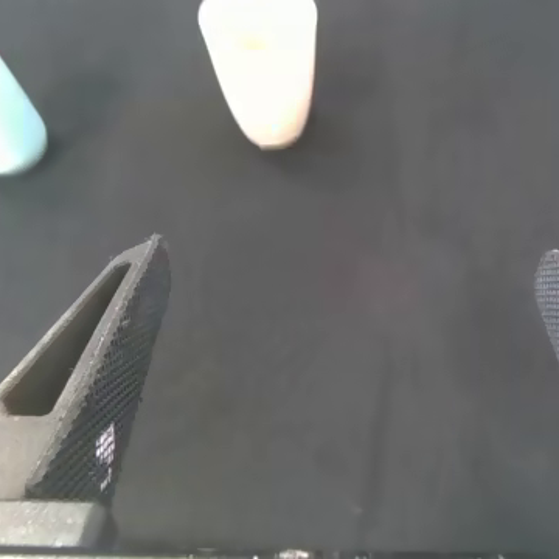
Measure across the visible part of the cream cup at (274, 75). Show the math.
Physical size ≈ 7.0 cm
Edge pixels: (216, 75), (314, 75)
Size in pixels = 314 − 216 = 98 px
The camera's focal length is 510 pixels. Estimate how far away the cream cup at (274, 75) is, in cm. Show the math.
Distance = focal length × physical size / size in pixels = 510 × 7.0 / 98 = 36.4 cm
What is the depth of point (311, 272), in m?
0.363
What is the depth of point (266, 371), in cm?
33.3
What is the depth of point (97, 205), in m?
0.396
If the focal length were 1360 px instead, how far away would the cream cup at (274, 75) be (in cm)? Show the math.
Distance = focal length × physical size / size in pixels = 1360 × 7.0 / 98 = 97.1 cm
